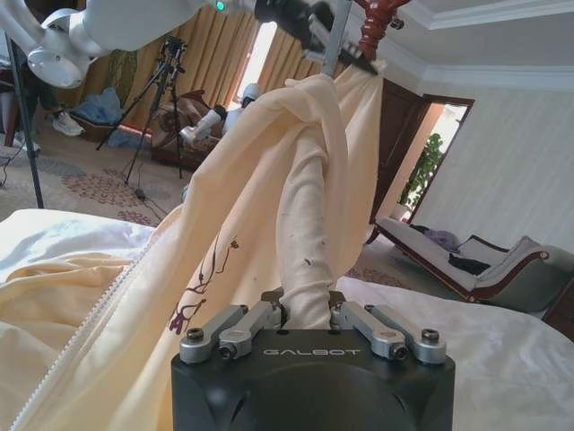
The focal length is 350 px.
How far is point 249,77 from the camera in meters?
4.778

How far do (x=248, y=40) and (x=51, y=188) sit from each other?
332.6cm

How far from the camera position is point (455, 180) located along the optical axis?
14.142 ft

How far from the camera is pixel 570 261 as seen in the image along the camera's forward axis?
101.87 inches

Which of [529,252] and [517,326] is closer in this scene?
[517,326]

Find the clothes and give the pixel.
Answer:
(296, 180)

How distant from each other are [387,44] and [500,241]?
2.922 m

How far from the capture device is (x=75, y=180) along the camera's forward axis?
255.9 cm

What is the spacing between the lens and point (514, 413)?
0.695 metres

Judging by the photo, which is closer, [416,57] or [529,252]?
[529,252]

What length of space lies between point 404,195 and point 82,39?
5730 mm

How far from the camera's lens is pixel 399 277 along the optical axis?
138.42 inches

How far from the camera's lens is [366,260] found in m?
3.585

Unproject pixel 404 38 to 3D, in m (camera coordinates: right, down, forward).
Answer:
(1.538, -2.277, 4.386)

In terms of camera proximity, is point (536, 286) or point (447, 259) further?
point (447, 259)

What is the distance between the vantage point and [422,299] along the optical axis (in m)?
1.125

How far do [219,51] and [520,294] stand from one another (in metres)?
4.266

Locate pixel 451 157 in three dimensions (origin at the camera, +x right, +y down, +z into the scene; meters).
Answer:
(2.145, -0.778, 4.441)
